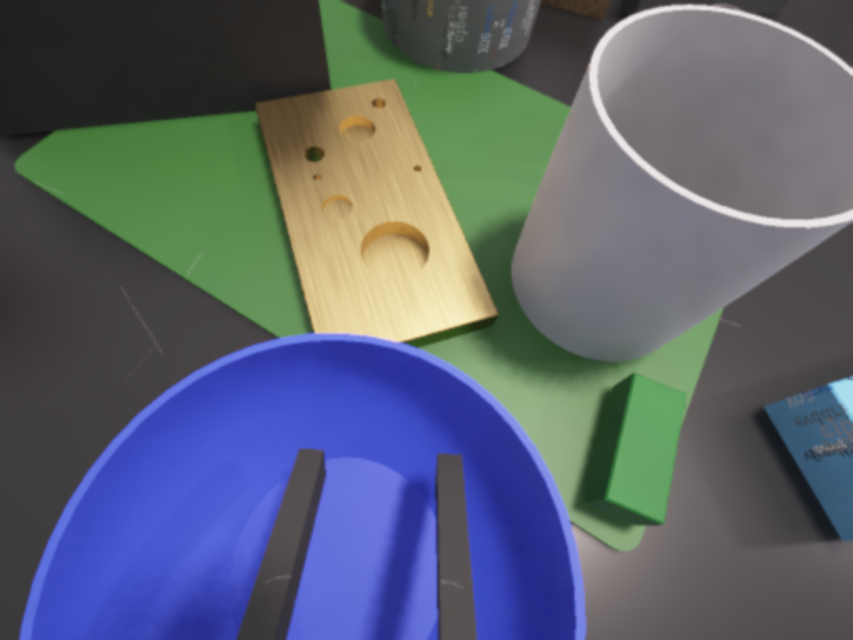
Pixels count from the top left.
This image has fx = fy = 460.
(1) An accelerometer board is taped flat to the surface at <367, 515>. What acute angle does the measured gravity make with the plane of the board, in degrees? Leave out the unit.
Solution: 90
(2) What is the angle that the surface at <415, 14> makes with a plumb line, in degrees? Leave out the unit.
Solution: 2
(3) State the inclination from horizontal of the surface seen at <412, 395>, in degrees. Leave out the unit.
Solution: 65
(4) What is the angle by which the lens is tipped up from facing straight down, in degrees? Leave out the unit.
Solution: 25
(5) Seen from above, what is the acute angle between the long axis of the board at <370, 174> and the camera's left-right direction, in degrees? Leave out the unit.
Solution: 71
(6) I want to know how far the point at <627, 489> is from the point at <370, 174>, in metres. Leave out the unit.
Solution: 0.184
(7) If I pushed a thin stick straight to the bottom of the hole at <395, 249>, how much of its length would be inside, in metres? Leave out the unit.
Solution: 0.011
